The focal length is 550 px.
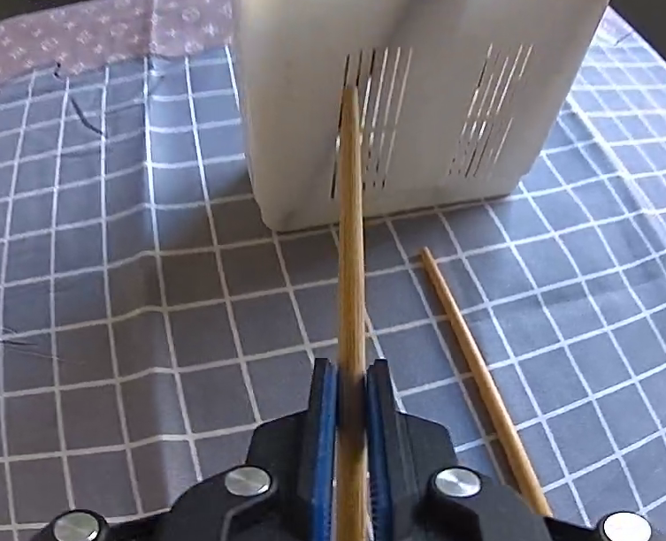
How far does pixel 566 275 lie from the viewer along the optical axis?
0.24 meters

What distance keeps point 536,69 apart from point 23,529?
259 mm

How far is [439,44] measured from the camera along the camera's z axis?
16.8cm

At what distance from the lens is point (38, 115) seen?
0.28 metres

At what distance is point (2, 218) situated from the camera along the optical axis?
0.23 metres

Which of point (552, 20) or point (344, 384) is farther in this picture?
point (552, 20)

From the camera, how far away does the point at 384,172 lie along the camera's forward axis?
22.0 cm

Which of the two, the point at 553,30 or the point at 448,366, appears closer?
the point at 553,30

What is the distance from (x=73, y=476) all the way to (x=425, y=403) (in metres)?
0.14

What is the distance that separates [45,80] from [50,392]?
0.21 m

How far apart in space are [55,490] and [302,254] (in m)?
0.14

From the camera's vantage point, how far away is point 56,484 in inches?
6.71

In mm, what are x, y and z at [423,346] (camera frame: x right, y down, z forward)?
(36, 31, 214)

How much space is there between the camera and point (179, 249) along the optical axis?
9.11 inches

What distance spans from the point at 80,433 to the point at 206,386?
5.3 centimetres

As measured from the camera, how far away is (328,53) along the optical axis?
162mm

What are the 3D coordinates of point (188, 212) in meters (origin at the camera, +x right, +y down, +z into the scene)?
(-0.066, -0.026, 0.244)

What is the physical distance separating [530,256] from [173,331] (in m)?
0.16

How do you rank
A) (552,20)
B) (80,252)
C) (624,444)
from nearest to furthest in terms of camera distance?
(552,20)
(624,444)
(80,252)

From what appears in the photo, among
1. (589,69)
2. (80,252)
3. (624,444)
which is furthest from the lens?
(589,69)

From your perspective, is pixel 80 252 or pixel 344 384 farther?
pixel 80 252

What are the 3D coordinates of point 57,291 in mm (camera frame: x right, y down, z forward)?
(-120, 10, 215)

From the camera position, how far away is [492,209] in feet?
0.84
